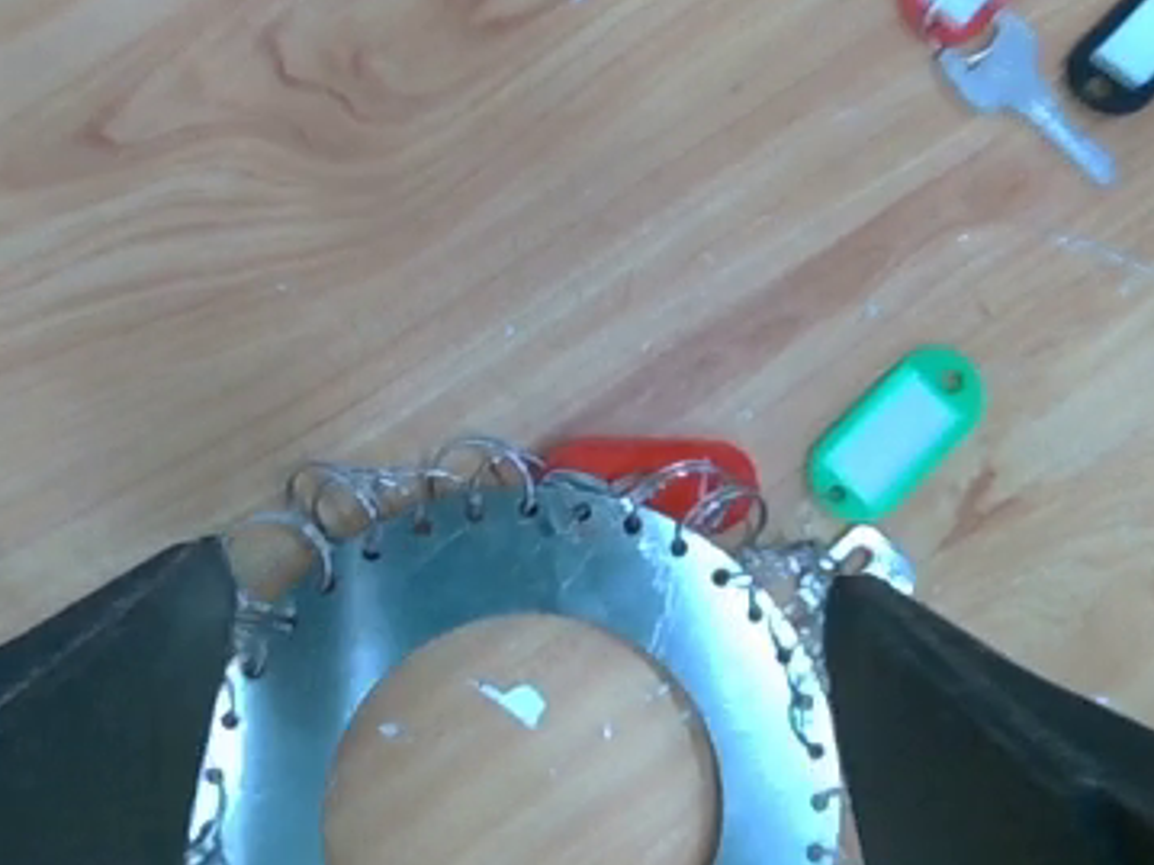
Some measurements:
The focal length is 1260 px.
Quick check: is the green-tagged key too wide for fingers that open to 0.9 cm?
yes
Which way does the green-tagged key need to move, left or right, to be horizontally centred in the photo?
left
